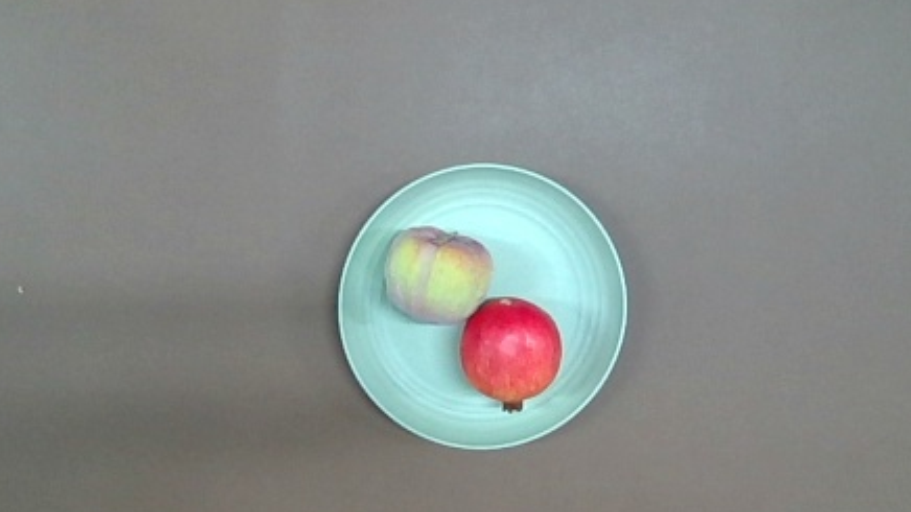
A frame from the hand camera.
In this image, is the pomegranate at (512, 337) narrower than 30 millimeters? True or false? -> false
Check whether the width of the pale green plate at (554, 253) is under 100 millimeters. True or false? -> false
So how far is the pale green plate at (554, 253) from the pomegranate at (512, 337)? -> 91 millimeters
